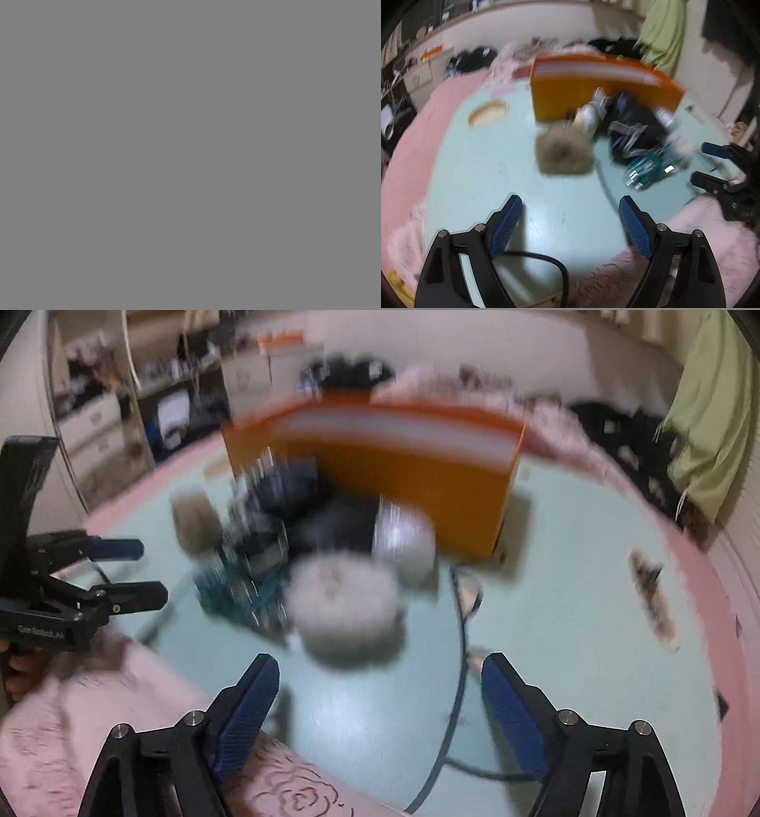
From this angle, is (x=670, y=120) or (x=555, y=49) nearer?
(x=670, y=120)

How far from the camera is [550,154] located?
131 millimetres

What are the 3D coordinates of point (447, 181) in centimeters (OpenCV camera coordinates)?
(-13.5, 2.4, 11.7)

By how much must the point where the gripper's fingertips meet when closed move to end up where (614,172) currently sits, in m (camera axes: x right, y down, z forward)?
(0.049, -0.021, 0.023)

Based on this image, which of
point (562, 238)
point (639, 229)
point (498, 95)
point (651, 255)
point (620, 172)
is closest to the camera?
point (651, 255)

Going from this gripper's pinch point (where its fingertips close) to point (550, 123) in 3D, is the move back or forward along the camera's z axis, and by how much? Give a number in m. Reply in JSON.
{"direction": "forward", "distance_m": 0.066}

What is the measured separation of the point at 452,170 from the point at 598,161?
170mm

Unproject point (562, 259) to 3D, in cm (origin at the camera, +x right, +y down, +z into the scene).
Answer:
(-0.6, 7.9, 9.6)

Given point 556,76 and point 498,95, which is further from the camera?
point 498,95

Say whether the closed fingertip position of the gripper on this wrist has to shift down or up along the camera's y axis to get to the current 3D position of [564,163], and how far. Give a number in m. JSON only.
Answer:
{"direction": "up", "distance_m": 0.031}

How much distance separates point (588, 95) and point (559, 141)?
8.8cm

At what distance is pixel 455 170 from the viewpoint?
0.128 metres

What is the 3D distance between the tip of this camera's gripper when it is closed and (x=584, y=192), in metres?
0.015

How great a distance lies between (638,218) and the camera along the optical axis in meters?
0.076

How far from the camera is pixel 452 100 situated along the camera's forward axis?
1.583 ft

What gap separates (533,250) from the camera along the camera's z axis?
9.8 centimetres

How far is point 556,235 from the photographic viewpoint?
0.356 ft

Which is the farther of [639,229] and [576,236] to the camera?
[576,236]

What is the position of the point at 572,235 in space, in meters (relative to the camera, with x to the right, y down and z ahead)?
(0.001, 0.063, 0.110)

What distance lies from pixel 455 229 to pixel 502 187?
0.067 metres

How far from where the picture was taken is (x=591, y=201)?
5.15 inches

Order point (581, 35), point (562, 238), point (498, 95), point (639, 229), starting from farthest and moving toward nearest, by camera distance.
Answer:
point (581, 35) → point (498, 95) → point (562, 238) → point (639, 229)

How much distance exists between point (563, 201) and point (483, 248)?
0.086m

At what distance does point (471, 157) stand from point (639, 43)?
1.278 meters

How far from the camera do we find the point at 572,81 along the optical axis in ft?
0.509

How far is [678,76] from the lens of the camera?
27.33 inches

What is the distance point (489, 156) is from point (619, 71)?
27.5 cm
